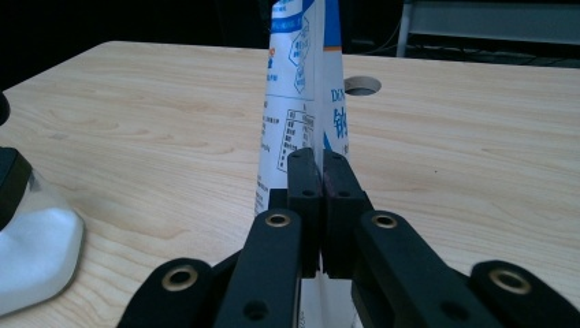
### dist point x=519, y=213 to point x=144, y=142? Report lengths in cm.
Around 34 centimeters.

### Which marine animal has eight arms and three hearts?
The octopus

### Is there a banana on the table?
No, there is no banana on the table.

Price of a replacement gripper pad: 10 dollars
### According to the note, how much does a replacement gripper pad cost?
A replacement gripper pad costs 10 dollars.

### i need the depth for point x=565, y=275
Report lengths in cm.
17 centimeters from the camera.

### Find the distance between point x=565, y=275 and the spot near x=34, y=246. Report lengths in cm.
About 33 centimeters apart.

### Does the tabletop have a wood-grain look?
Yes, it does.

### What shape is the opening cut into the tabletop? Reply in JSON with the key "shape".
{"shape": "round"}

### How far away from the viewer does the spot near x=34, y=246 sit? Report lengths in cm.
20 centimeters or so.

